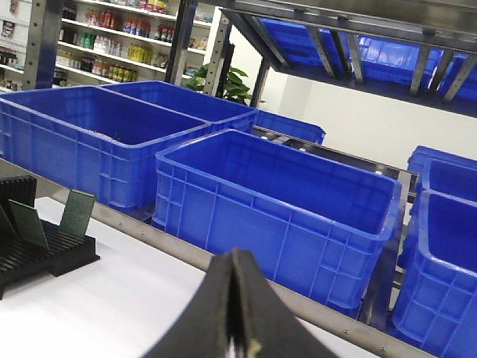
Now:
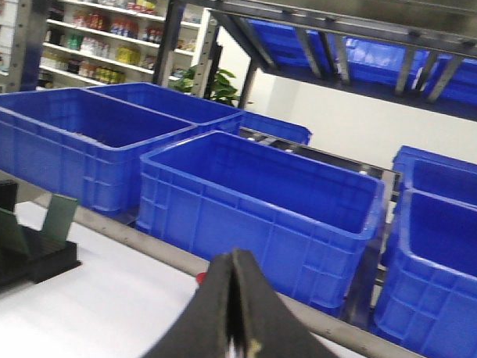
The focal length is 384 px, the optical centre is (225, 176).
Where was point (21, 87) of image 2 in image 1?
[37, 84]
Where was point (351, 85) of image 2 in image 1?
[364, 84]
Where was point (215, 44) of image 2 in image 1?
[227, 43]
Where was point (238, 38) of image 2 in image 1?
[250, 37]
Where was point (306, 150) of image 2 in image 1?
[320, 149]
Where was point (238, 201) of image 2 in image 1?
[253, 199]
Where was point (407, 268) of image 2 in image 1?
[427, 270]
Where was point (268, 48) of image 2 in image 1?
[280, 47]
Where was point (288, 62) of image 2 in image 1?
[301, 61]
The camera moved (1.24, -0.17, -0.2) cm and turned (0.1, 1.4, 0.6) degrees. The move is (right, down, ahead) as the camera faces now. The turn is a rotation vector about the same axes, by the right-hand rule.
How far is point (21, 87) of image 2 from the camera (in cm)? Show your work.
In image 1: (37, 84)
Lens distortion: small
With the camera's turn undone = (37, 84) rotated by (-0.1, -1.4, -0.6) degrees = (24, 86)
Disparity in x = 24 - 21 = 3 px, too small to triangulate
Estimated depth ≈ 102.1 cm
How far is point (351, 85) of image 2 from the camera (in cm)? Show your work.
In image 1: (364, 84)
Lens distortion: small
With the camera's turn undone = (364, 84) rotated by (-0.1, -1.4, -0.6) degrees = (352, 84)
Disparity in x = 352 - 351 = 1 px, too small to triangulate
Estimated depth ≈ 233.0 cm
